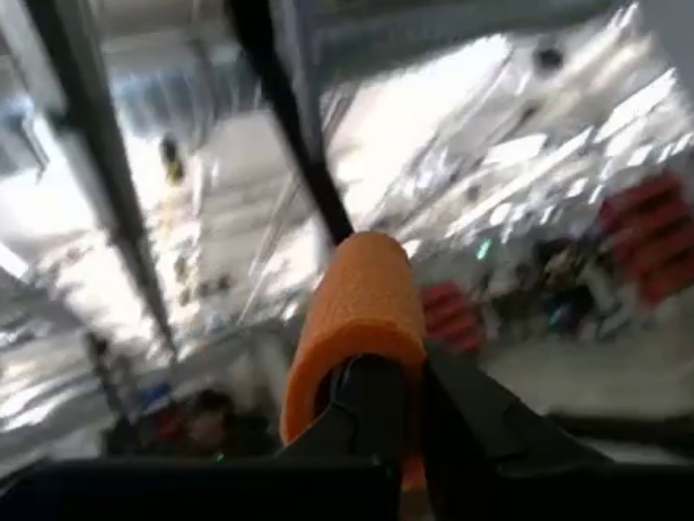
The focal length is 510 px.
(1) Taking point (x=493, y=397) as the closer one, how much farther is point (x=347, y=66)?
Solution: 243 cm
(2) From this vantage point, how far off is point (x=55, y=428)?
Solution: 413 cm
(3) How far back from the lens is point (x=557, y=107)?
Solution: 353 cm
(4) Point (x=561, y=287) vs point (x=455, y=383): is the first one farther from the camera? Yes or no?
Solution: Yes
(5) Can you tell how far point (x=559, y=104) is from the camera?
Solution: 353 cm
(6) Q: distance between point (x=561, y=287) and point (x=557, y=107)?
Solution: 128 cm
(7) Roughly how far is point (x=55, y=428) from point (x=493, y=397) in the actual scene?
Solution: 488 cm
